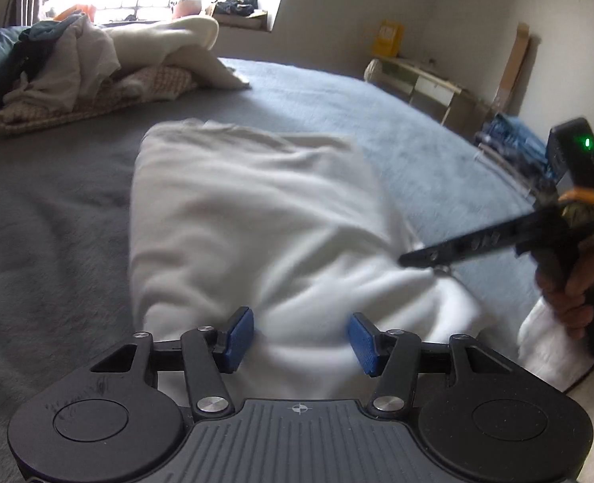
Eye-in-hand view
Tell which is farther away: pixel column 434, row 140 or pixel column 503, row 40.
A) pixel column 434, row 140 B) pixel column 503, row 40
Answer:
B
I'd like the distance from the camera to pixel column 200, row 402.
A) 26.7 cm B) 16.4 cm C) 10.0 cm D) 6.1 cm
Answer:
D
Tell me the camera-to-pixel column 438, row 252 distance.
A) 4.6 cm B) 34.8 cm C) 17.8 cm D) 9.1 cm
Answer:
C
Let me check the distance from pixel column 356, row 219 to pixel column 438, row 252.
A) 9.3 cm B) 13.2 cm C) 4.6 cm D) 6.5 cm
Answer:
D
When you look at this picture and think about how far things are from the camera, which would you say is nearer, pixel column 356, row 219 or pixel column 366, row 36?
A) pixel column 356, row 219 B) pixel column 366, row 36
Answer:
A
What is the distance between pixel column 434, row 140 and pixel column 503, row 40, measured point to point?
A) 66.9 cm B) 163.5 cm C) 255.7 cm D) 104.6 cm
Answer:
B
